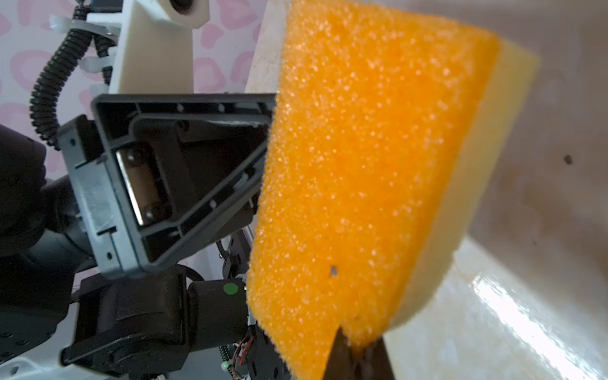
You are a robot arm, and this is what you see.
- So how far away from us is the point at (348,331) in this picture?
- From the lens, the point at (348,331) is about 8.7cm away.
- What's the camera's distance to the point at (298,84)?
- Relative to the camera, the point at (298,84) sits at a depth of 9.4cm.
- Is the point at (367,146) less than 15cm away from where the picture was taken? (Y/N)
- Y
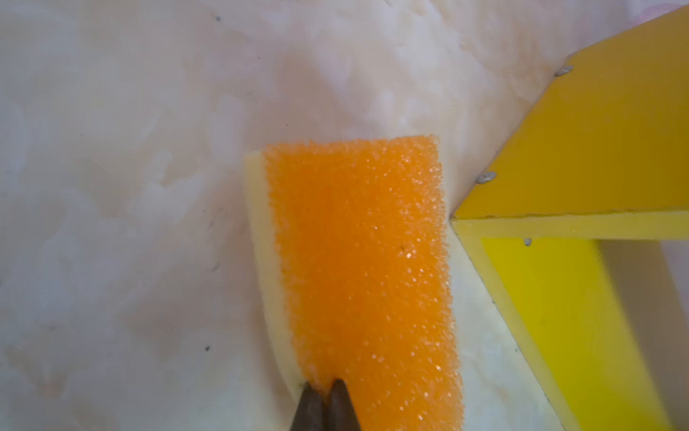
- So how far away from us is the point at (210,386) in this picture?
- From the lens, the point at (210,386) is about 11.3cm away.
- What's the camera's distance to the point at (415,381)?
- Relative to the camera, the point at (415,381) sits at a depth of 11.1cm.
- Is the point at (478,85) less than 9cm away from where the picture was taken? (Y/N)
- N
